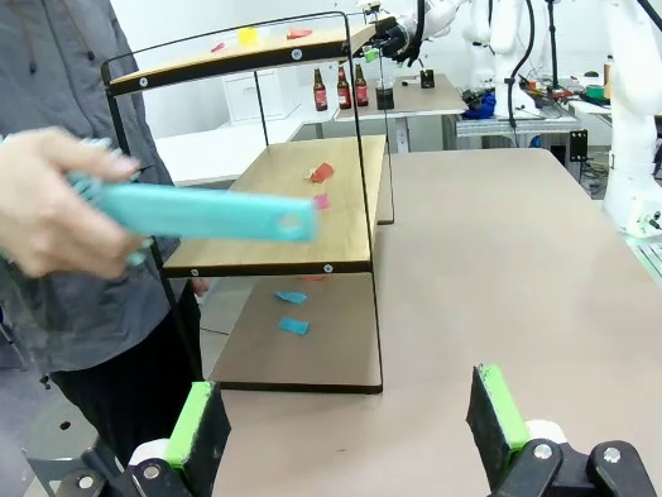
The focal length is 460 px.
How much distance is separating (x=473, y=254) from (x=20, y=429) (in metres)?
1.843

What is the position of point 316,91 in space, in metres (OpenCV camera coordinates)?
(-0.073, -0.826, 2.330)

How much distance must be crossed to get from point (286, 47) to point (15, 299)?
18.23 inches

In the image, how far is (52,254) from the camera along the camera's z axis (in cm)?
25.5

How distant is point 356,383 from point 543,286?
0.971 ft

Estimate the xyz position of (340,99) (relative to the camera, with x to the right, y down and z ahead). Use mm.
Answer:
(52, -771, 2296)

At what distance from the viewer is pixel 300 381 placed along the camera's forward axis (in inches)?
19.31

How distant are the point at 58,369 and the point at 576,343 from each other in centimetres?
69.4

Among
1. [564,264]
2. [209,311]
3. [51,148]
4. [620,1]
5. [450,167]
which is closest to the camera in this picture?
[51,148]

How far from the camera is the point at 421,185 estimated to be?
94.0 cm

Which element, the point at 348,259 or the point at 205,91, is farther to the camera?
the point at 205,91

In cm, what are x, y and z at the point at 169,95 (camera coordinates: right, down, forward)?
(-85.9, -82.1, 226.8)

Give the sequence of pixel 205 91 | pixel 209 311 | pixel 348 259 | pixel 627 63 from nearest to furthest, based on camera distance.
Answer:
pixel 348 259
pixel 627 63
pixel 209 311
pixel 205 91

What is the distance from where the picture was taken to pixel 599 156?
10.220ft

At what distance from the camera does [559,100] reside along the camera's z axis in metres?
2.072

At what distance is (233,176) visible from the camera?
3.874ft

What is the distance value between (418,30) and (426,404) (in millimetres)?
912

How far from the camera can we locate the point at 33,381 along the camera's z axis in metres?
1.743

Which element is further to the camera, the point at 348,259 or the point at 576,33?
the point at 576,33

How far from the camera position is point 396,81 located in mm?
2592

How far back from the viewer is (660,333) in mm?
455

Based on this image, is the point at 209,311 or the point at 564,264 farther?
the point at 209,311

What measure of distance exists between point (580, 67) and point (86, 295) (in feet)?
12.586
